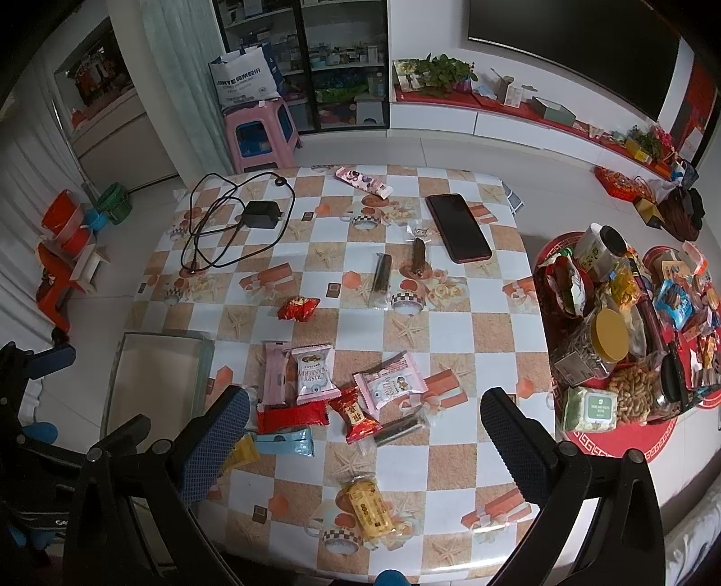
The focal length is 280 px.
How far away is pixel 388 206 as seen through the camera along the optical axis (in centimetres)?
51.0

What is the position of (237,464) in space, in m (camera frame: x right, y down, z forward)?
(-0.167, 0.209, 0.301)

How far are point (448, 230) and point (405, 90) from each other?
1.510 m

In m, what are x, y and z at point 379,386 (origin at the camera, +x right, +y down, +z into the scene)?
(0.022, 0.099, 0.343)

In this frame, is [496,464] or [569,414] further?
[569,414]

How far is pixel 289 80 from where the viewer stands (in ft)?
4.024

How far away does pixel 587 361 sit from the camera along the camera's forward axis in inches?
15.89

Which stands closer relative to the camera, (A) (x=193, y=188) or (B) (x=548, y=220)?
(A) (x=193, y=188)

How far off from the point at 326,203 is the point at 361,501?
1.676 feet

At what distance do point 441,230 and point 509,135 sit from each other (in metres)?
1.628

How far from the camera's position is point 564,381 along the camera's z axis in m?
0.485

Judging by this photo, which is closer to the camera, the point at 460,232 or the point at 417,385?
the point at 417,385

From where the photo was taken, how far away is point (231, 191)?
0.564 meters

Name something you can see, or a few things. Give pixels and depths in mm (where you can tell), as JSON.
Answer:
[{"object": "red tray", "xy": [627, 433]}, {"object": "gold packet", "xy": [367, 507], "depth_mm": 276}]

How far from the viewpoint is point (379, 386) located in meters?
0.343

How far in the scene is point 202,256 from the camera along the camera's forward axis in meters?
0.482

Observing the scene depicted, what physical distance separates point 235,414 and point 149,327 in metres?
0.481

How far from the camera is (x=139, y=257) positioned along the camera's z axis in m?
1.281
